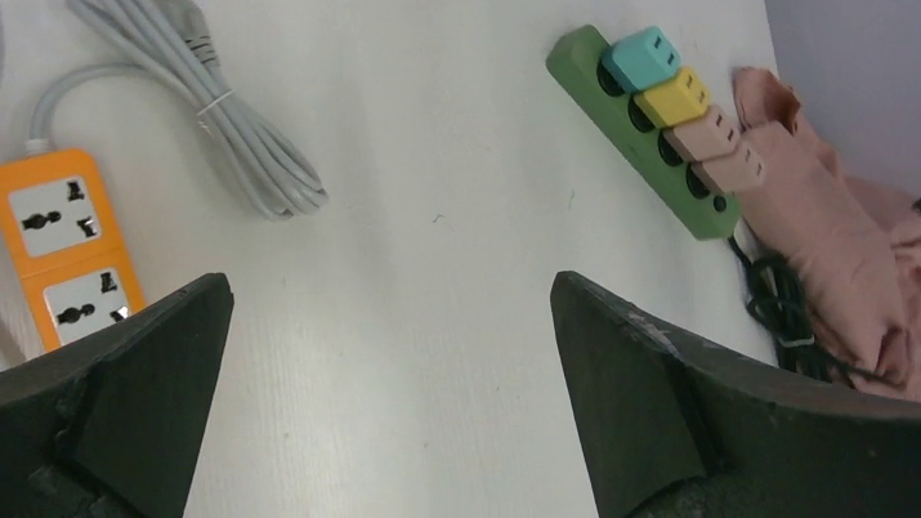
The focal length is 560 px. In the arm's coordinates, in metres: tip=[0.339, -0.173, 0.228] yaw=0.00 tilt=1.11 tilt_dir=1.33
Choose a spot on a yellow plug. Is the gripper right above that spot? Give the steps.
Yellow plug: pixel (45, 188)
Spot straight below the gripper: (238, 296)
Gap right in the picture ≈ -0.103 m
Gap up in the picture ≈ 0.051 m
Picture right, in the arm's axes = (cos(yaw), sin(yaw)) = (cos(0.00), sin(0.00)) = (1.000, 0.000)
Picture up, in the arm's axes = (-sin(yaw), cos(yaw)) = (0.000, 1.000)
Move = gap right * picture right + gap up * picture up = -0.103 * (1.000, 0.000) + 0.051 * (0.000, 1.000) = (-0.103, 0.051) m
New position = tip + move = (0.339, -0.173) + (-0.103, 0.051) = (0.236, -0.122) m
Length of the move = sqrt((-0.103)^2 + 0.051^2) = 0.115 m
Lined up (within 0.02 m)? 0.115 >= 0.02, so no
